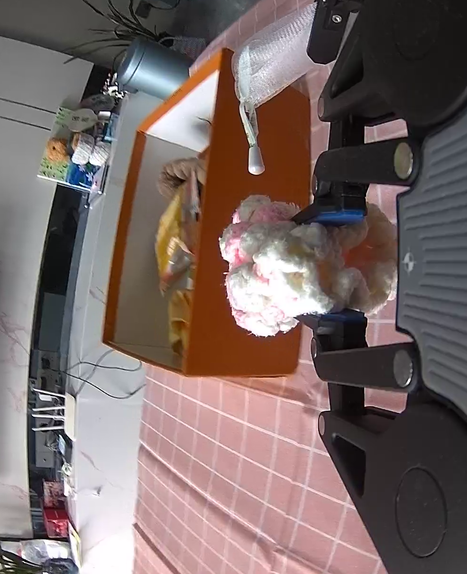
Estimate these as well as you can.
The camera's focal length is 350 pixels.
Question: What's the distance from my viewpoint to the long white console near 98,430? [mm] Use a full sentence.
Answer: The camera sees the long white console near 98,430 at a depth of 1316 mm.

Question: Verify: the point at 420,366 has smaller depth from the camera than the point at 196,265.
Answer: Yes

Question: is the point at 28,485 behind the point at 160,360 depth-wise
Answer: Yes

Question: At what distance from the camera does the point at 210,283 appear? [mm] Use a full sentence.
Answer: The camera's distance to the point at 210,283 comes out to 258 mm.

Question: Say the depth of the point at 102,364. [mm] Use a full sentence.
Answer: The point at 102,364 lies at roughly 1349 mm from the camera.

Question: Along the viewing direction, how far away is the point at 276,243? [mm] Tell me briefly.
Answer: The depth at the point at 276,243 is 121 mm.

